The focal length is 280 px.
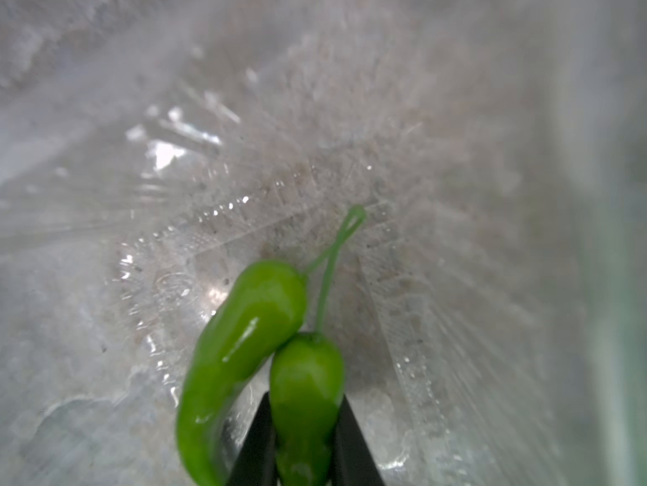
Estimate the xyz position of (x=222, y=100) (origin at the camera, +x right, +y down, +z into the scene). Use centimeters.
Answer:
(-3.1, -4.1, 8.6)

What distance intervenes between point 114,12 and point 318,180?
0.077 metres

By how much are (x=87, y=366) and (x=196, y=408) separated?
0.059 m

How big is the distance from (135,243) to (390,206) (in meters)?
0.089

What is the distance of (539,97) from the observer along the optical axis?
0.263ft

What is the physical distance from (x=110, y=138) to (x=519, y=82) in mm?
125

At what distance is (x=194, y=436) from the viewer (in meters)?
0.092

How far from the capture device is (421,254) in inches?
3.61

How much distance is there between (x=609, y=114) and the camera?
3.15 inches

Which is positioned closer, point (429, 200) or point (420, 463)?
point (429, 200)

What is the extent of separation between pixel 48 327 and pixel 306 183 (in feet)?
0.384

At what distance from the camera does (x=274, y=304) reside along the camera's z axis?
0.079 meters

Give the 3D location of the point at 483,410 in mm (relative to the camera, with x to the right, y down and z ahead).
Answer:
(57, 56, 102)

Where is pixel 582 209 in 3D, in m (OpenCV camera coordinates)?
(0.076, -0.009, 0.086)

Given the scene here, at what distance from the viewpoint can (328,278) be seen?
9.5 centimetres

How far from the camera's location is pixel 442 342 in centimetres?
9.8

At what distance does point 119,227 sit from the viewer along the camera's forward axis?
97 mm

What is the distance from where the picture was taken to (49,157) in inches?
3.68

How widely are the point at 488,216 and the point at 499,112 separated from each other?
28 mm

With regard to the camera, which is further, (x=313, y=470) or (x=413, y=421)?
(x=413, y=421)
